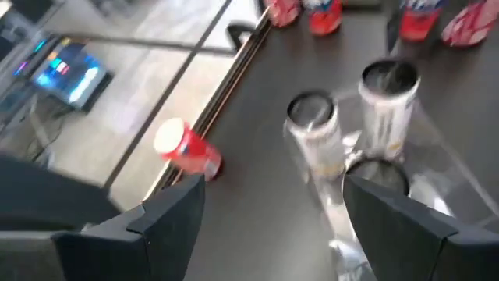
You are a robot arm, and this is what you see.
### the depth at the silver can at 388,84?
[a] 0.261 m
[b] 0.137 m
a

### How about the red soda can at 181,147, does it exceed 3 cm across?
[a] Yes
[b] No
a

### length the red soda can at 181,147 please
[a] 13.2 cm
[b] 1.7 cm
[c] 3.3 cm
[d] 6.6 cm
a

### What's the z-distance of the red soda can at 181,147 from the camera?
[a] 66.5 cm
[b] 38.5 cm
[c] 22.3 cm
b

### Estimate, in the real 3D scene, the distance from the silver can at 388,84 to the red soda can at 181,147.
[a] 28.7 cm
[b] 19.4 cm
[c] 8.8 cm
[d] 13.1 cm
a

